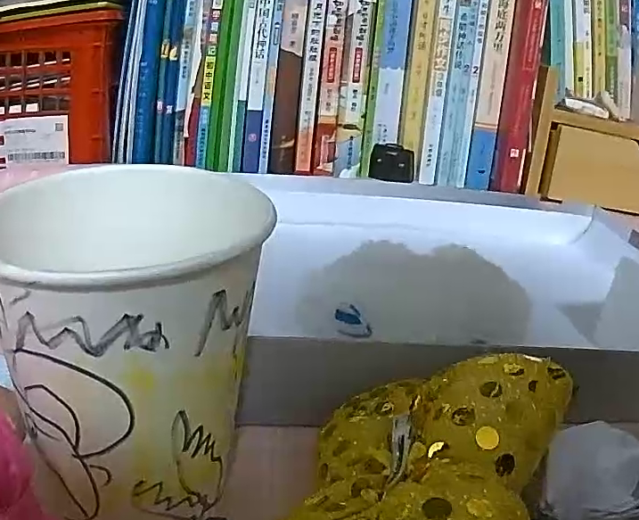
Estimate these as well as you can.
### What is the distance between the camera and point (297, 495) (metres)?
Close to 0.194 m.

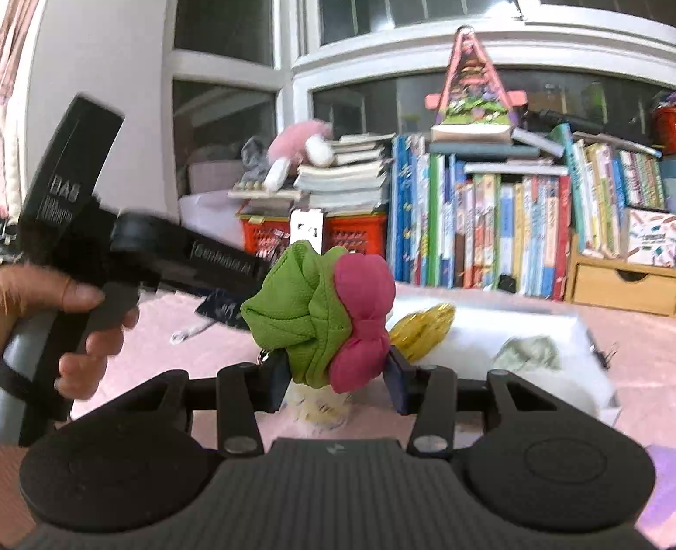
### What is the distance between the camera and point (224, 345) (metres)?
Close to 0.435 m.

